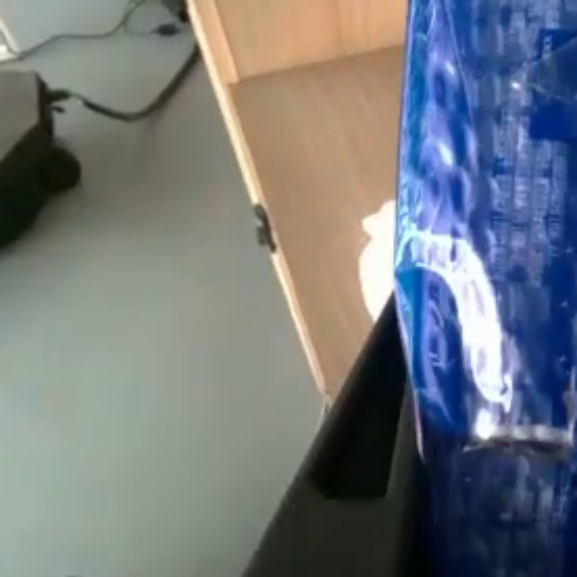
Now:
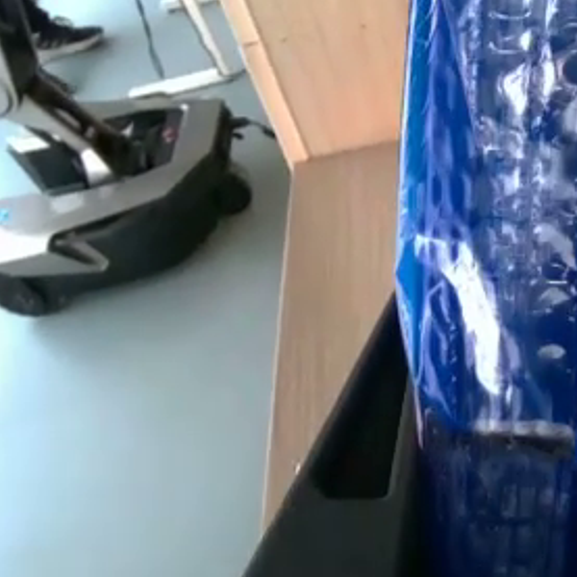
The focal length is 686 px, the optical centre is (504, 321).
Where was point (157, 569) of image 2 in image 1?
[55, 528]
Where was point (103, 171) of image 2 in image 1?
out of view
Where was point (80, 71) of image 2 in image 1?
out of view
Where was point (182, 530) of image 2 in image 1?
[74, 488]
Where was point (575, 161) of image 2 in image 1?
moved
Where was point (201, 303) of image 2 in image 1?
[44, 279]
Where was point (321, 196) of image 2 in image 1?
[262, 107]
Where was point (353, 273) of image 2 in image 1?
[309, 157]
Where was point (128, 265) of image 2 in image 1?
out of view
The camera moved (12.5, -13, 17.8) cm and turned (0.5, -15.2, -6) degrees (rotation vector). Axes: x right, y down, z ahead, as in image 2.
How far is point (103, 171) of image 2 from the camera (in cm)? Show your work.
In image 1: out of view, so can't triangulate
Depth ≈ 171.5 cm
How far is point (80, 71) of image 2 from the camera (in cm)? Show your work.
In image 1: out of view, so can't triangulate
Depth ≈ 245.0 cm
